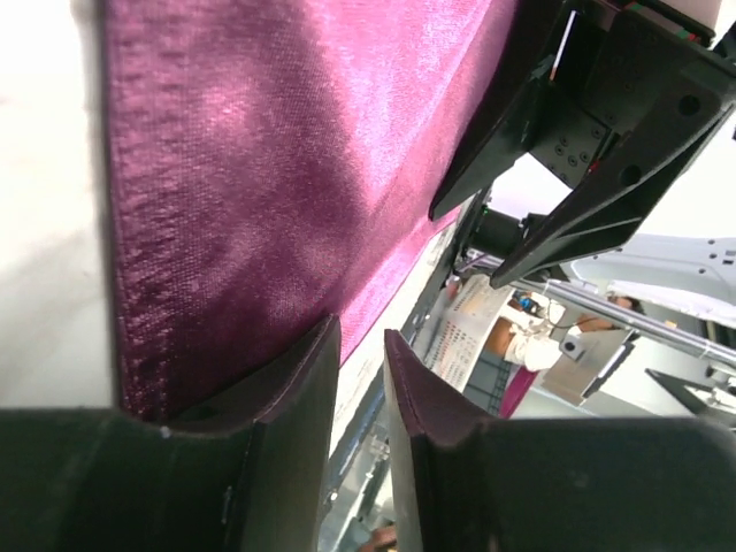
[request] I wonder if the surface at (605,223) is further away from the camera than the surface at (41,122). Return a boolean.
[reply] true
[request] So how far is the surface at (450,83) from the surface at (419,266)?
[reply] ~169 mm
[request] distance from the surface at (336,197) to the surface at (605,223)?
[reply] ~167 mm
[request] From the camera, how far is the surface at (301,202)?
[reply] ~98 mm
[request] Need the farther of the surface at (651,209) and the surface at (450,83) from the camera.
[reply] the surface at (651,209)
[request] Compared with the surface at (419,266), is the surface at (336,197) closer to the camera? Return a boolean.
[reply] true
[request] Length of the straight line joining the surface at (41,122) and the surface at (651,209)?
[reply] ~244 mm
